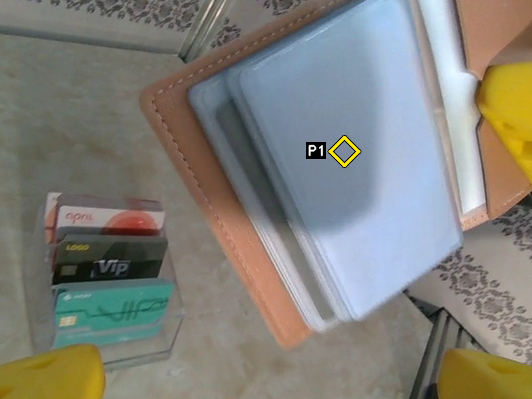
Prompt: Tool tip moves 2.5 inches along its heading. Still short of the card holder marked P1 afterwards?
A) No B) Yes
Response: A) No

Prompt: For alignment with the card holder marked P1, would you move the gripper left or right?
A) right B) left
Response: A) right

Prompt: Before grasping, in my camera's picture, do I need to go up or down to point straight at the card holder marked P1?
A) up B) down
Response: A) up

